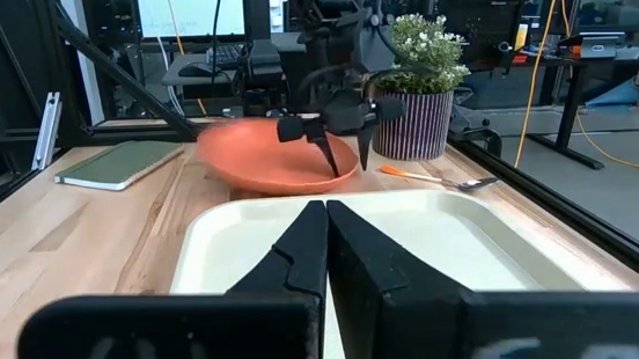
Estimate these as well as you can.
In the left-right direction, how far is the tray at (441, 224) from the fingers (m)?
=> 0.179 m to the right
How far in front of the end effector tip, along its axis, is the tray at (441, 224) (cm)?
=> ~31.6 cm
